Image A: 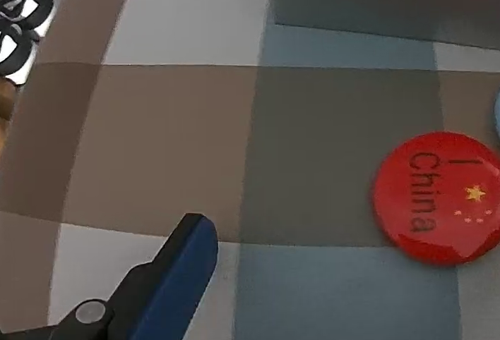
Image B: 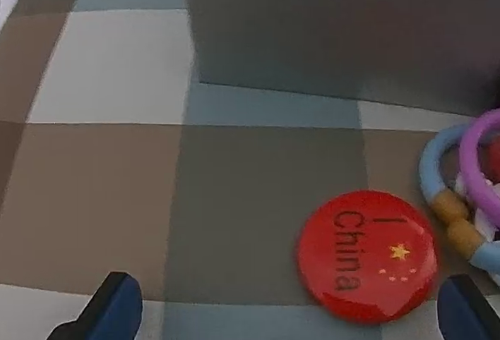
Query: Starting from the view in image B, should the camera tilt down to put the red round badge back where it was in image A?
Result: yes
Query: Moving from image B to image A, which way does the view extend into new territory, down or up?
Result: down
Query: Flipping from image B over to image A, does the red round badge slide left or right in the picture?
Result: right
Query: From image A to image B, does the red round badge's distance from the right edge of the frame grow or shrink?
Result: grow
